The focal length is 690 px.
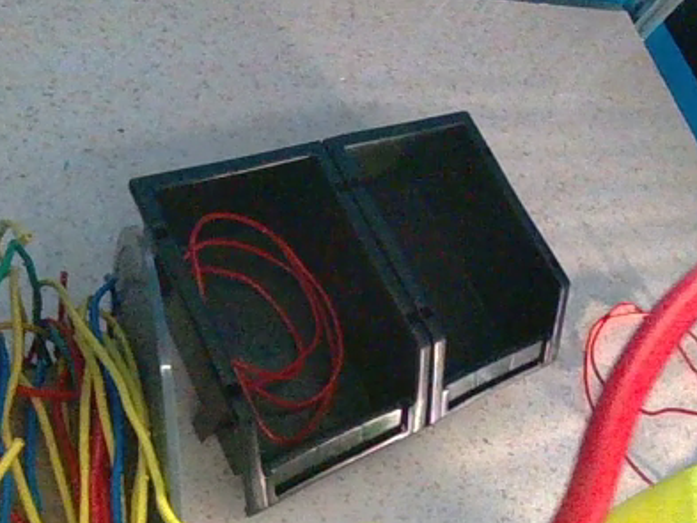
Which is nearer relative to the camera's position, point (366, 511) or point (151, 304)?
point (151, 304)

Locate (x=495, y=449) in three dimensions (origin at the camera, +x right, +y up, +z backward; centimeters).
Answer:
(10.1, -12.8, -46.0)

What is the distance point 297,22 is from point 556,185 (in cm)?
26.0

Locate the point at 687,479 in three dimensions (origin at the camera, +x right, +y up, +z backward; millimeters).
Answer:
(76, -49, -149)

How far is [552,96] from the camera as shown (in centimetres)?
66.6

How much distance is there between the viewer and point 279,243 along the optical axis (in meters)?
0.437

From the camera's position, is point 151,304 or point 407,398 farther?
point 407,398

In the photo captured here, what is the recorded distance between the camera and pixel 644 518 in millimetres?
145

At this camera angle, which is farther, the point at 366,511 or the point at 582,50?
the point at 582,50

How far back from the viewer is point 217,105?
1.675 ft

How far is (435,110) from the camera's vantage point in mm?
594

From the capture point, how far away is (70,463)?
0.221 meters

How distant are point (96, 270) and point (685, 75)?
0.699 m

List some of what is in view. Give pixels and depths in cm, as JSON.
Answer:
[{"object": "bin", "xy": [270, 325], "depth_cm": 43.5}]

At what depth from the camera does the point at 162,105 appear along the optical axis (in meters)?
0.492

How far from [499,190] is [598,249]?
17.2 cm

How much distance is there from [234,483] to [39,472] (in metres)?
0.178

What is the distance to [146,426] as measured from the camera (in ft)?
0.676
